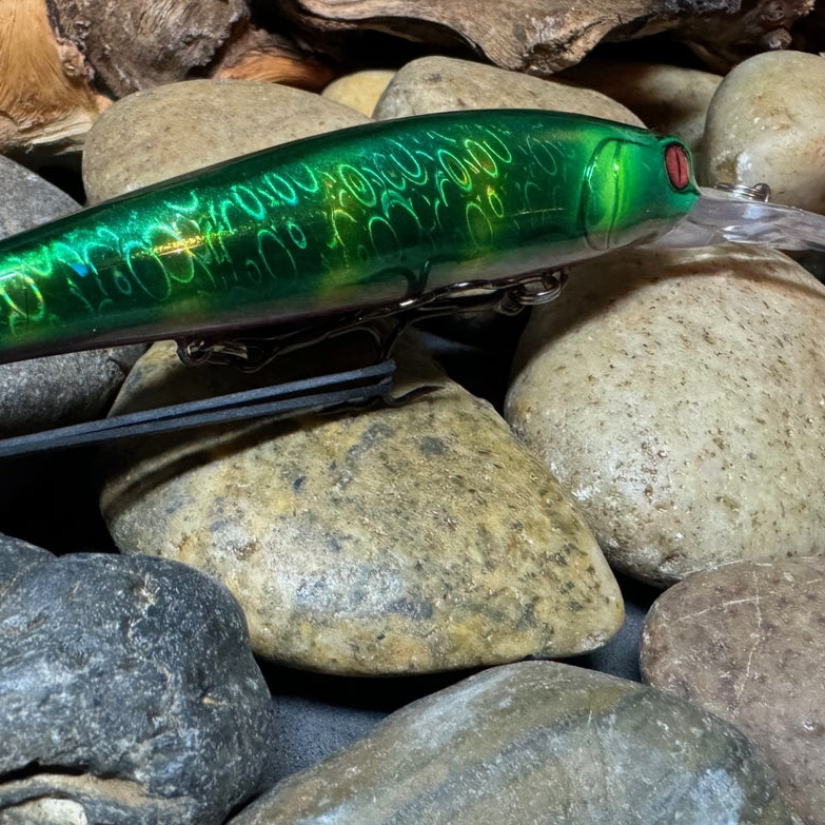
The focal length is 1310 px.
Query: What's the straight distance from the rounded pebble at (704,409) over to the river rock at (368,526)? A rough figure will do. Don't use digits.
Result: four centimetres
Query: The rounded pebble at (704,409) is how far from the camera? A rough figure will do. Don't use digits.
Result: fifteen centimetres
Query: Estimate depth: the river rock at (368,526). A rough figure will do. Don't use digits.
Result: fourteen centimetres
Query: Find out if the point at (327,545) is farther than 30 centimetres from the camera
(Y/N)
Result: N
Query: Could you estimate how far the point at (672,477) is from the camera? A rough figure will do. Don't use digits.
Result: fifteen centimetres
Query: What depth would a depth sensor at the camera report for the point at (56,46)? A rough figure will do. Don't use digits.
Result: nineteen centimetres
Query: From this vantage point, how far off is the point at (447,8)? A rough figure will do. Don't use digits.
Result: twenty centimetres
